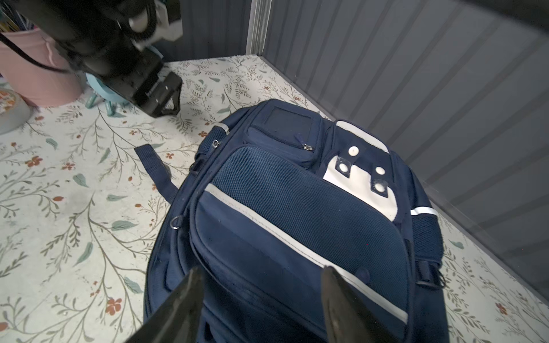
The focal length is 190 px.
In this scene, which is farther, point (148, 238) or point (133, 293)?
point (148, 238)

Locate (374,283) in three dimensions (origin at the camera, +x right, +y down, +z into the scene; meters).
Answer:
(0.116, 0.115, 0.203)

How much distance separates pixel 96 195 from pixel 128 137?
117 millimetres

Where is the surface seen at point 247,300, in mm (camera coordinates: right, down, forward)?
(-16, 117, 180)

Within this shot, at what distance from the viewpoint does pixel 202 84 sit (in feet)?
1.645

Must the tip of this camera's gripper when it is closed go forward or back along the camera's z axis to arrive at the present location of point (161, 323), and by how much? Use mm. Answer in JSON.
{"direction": "back", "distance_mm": 37}

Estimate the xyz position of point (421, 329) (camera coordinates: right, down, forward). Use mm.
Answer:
(164, 160, 202)

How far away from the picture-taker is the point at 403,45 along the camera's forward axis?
0.388 metres

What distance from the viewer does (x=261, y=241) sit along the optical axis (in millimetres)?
206

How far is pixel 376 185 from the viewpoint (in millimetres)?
289

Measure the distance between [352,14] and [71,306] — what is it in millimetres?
661

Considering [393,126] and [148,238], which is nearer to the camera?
[148,238]

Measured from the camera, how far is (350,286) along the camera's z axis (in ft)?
0.649

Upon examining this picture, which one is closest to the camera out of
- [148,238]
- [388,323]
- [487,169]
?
[388,323]

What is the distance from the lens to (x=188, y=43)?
1.920ft

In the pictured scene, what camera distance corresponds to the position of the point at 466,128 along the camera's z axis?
0.355 metres

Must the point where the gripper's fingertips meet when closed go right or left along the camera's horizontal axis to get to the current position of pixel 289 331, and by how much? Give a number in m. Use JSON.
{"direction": "right", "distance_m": 0.024}

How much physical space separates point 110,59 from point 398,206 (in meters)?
0.403

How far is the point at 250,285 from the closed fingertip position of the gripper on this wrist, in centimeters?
10.5

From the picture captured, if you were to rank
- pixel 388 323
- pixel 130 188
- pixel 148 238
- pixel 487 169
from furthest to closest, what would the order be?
pixel 487 169, pixel 130 188, pixel 148 238, pixel 388 323

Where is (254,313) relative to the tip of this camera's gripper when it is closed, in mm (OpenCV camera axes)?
(-8, 76, 83)

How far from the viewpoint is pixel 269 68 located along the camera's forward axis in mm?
635

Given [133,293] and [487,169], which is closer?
[133,293]

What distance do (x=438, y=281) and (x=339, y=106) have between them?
0.427 m

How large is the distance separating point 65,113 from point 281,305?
46.9cm

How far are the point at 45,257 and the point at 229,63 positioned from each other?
0.568m

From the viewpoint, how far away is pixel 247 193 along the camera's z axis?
0.234 metres
